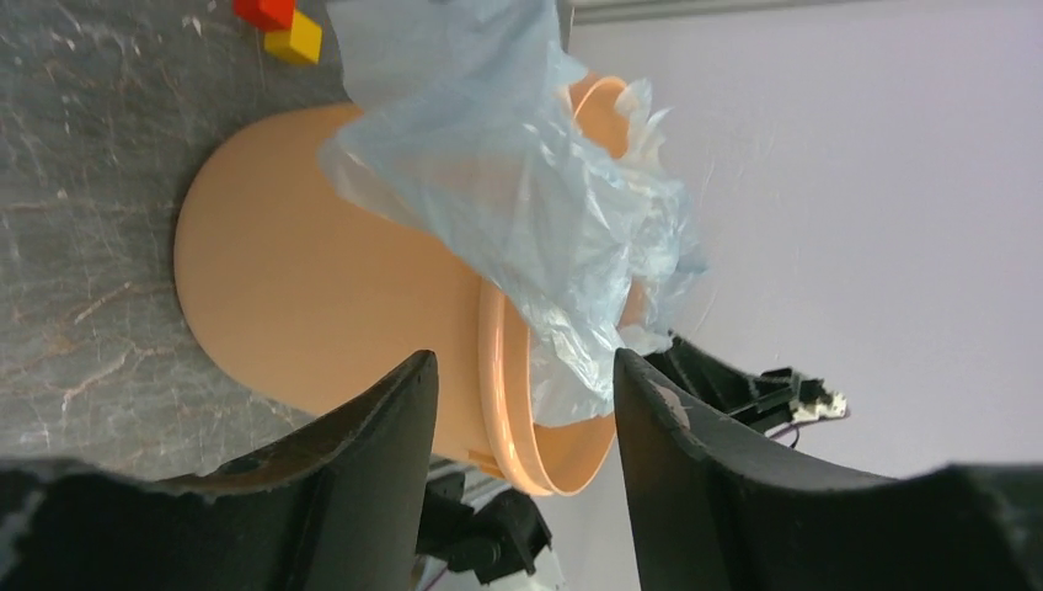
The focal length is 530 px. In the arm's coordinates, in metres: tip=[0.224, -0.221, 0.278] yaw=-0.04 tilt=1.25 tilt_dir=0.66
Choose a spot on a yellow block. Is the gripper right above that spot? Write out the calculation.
Yellow block: pixel (295, 40)
Spot straight below the gripper: (7, 290)
Gap right in the picture ~ 0.164 m
Gap up in the picture ~ 0.143 m
Picture right, in the arm's axes = (cos(yaw), sin(yaw)) = (cos(-0.04), sin(-0.04)) = (0.999, -0.040)
Picture up, in the arm's axes = (-sin(yaw), cos(yaw)) = (0.040, 0.999)
Move = gap right * picture right + gap up * picture up = 0.164 * (0.999, -0.040) + 0.143 * (0.040, 0.999) = (0.170, 0.136) m
Target = tip + move = (0.224, -0.221) + (0.170, 0.136) = (0.394, -0.085) m
Length of the move = sqrt(0.170**2 + 0.136**2) = 0.218 m
Lined up (within 0.02 m)? 0.218 >= 0.02, so no
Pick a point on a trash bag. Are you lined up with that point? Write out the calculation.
Trash bag: pixel (517, 185)
Spot straight below the gripper: (7, 290)
Gap right in the picture ~ 0.047 m
Gap up in the picture ~ 0.048 m
Picture right, in the arm's axes = (cos(yaw), sin(yaw)) = (cos(-0.04), sin(-0.04)) = (0.999, -0.040)
Picture up, in the arm's axes = (-sin(yaw), cos(yaw)) = (0.040, 0.999)
Move = gap right * picture right + gap up * picture up = 0.047 * (0.999, -0.040) + 0.048 * (0.040, 0.999) = (0.049, 0.046) m
Target = tip + move = (0.224, -0.221) + (0.049, 0.046) = (0.273, -0.175) m
Length of the move = sqrt(0.049**2 + 0.046**2) = 0.067 m
Lined up (within 0.02 m)? 0.067 >= 0.02, so no
